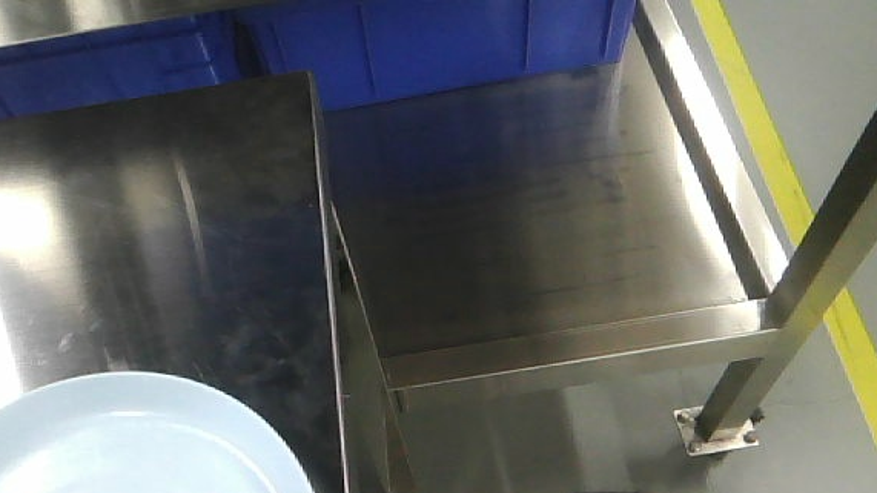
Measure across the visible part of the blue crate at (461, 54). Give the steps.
Actual size ≈ 44.9 cm
Edge pixels: (260, 54), (621, 54)
Size in pixels = 621 - 260 = 361 px
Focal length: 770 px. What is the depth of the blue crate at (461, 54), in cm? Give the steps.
Depth = focal length · actual size / size in pixels = 770 · 44.9 / 361 = 95.8 cm
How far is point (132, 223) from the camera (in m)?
0.375
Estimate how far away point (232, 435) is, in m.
0.300
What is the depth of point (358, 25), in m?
0.877
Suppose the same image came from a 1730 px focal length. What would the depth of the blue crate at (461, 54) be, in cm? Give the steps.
Depth = focal length · actual size / size in pixels = 1730 · 44.9 / 361 = 215.2 cm
